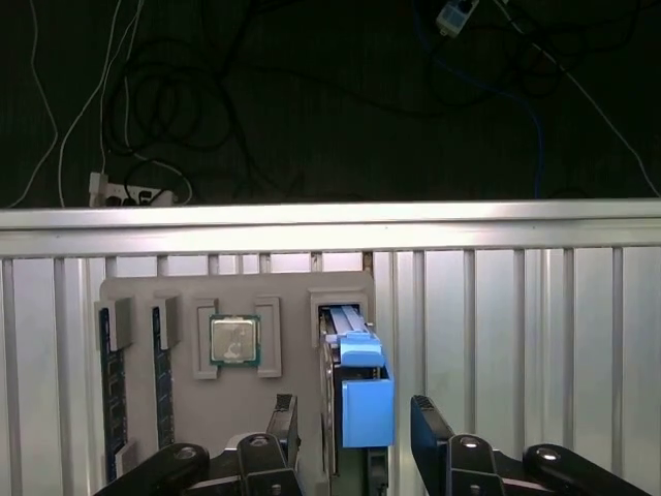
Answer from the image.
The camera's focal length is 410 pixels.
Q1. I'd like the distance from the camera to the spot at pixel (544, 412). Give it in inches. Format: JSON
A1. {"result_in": 12.7}

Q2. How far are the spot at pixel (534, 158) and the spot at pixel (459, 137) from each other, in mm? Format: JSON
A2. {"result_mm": 227}

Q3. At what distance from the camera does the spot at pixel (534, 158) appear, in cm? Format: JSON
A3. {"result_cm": 116.2}

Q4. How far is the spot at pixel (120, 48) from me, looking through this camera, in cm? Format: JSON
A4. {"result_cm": 113.3}

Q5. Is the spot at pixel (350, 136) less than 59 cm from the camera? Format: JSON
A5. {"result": false}

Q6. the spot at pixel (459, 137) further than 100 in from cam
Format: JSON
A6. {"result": false}

